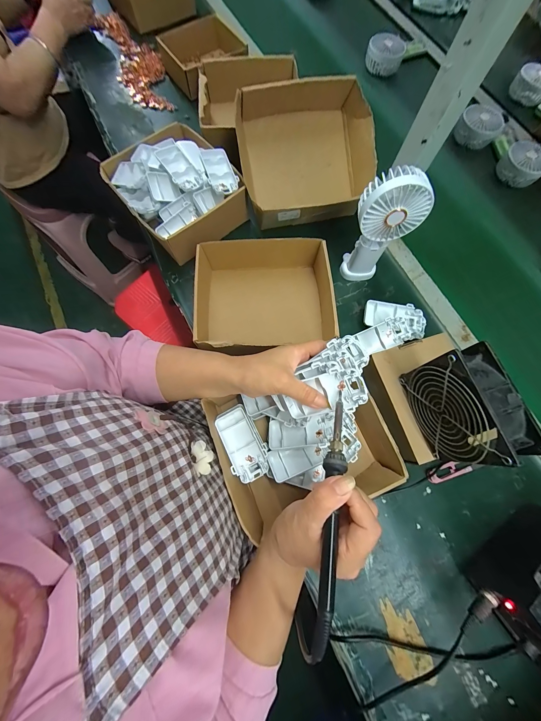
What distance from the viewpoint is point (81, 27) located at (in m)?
0.658

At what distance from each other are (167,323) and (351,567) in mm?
703

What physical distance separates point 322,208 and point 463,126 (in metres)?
0.410

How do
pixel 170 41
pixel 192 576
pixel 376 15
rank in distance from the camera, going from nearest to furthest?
pixel 192 576 < pixel 170 41 < pixel 376 15

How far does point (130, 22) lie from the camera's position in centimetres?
67.3

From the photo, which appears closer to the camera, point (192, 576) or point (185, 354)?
point (192, 576)

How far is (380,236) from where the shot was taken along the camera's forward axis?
371 millimetres

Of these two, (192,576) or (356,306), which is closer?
(192,576)

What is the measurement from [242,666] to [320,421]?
265mm

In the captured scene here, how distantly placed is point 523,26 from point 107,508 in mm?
1540

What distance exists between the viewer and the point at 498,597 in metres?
0.309

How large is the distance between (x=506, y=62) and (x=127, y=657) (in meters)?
1.617

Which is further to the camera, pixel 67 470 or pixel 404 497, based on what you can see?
pixel 404 497

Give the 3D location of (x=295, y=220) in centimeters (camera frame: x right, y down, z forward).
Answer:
(4.8, -26.7, 48.8)

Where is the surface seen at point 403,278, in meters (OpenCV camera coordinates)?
(0.248, -0.153, 0.477)

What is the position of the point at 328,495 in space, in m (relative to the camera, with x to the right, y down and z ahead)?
(0.050, 0.116, 0.219)

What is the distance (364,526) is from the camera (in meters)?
0.210

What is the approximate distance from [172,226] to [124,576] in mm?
482

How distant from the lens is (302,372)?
0.977 ft

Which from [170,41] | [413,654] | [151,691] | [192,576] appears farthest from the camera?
[170,41]

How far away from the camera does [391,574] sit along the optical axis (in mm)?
351

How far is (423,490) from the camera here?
0.382m

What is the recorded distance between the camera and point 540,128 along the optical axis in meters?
0.582
